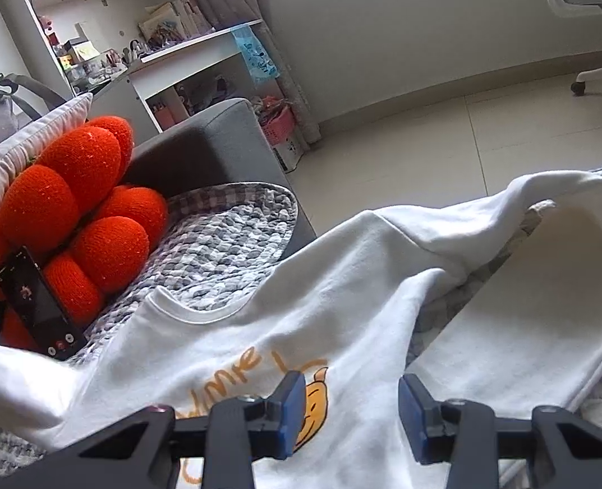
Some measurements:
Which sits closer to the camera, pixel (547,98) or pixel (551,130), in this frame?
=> pixel (551,130)
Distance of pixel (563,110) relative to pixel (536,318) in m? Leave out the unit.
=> 1.50
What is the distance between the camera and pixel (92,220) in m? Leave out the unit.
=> 0.62
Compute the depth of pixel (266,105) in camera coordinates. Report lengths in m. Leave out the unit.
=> 1.92
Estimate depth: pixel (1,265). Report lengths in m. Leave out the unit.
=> 0.47
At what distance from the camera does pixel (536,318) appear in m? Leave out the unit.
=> 0.20
